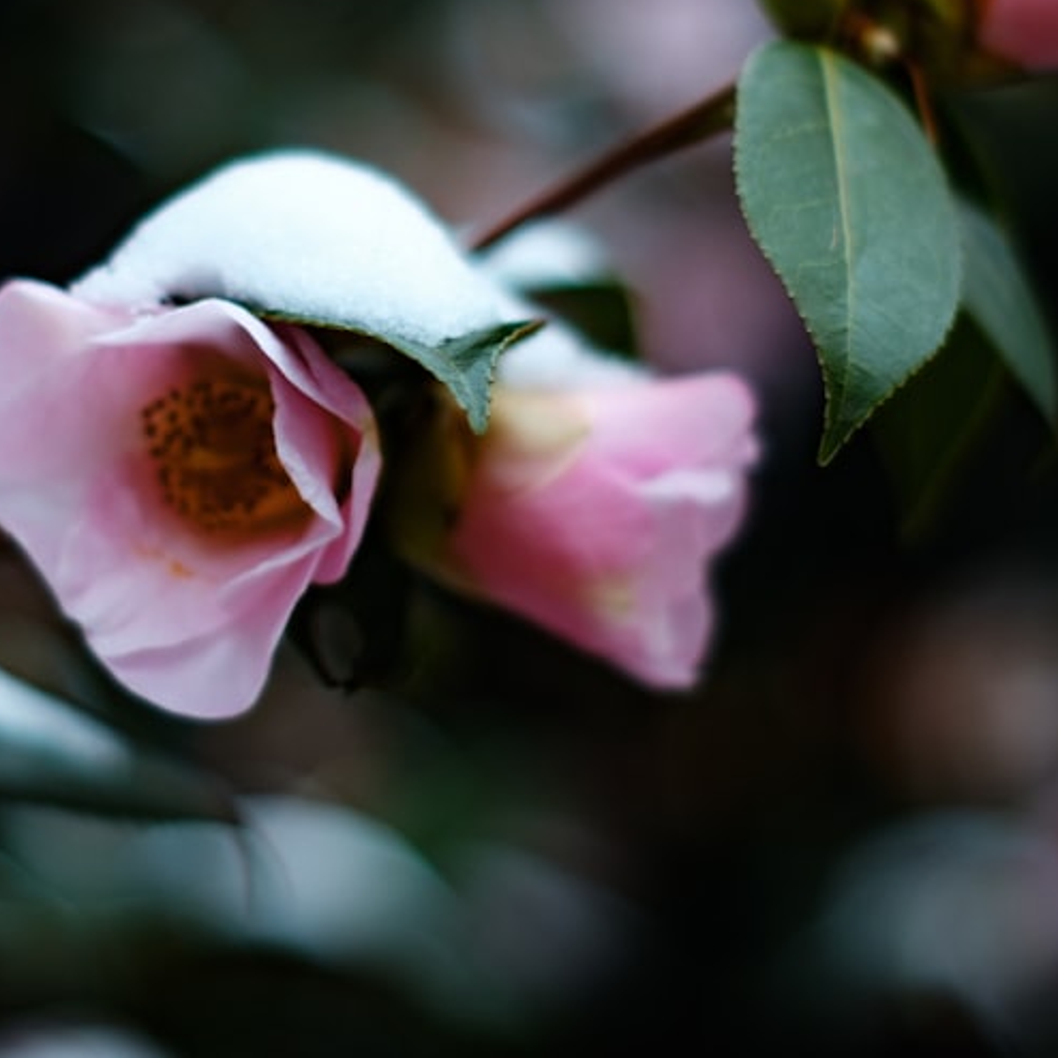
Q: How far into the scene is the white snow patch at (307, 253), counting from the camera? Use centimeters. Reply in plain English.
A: In camera coordinates, the white snow patch at (307, 253) has a depth of 32.6 centimeters.
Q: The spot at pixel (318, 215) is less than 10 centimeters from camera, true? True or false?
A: false
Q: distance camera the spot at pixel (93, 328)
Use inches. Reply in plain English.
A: The estimated depth of the spot at pixel (93, 328) from the camera is 13.0 inches.
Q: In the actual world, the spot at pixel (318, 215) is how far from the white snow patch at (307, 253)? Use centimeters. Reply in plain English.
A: Between the spot at pixel (318, 215) and the white snow patch at (307, 253), the distance is 0.8 centimeters.
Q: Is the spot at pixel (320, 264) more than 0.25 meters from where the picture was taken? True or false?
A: true
